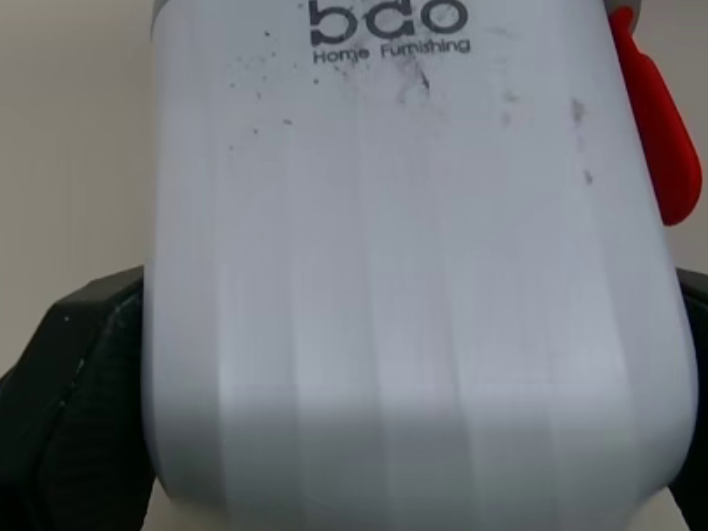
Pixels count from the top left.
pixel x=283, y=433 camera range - 3 inches
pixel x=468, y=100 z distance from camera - 3 inches
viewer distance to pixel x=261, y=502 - 3 inches
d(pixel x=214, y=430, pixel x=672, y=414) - 2 inches
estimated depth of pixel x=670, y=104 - 4 inches
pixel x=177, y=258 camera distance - 3 inches
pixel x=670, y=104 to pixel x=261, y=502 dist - 3 inches
